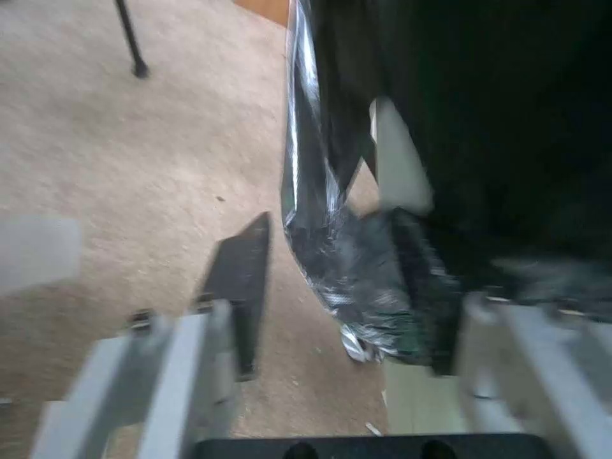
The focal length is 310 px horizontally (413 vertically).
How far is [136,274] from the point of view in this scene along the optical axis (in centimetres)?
40.1

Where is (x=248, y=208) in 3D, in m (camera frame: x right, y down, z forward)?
(-0.104, -0.030, 0.567)

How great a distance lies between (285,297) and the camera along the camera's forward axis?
47.3 centimetres

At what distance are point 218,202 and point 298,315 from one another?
0.693ft

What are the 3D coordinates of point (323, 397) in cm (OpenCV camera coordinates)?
(2.2, 15.9, 39.7)

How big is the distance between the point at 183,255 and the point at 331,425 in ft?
0.869

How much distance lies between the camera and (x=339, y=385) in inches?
16.32

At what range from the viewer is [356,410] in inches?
15.81

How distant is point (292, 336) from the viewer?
43.4 centimetres

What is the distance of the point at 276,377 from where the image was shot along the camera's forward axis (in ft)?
1.279

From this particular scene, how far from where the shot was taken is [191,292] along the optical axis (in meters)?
0.419

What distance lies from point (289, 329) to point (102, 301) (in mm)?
233

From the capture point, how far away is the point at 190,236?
0.477 meters

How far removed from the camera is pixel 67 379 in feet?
0.993

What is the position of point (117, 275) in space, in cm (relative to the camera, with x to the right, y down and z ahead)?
(-23.6, 4.2, 38.9)
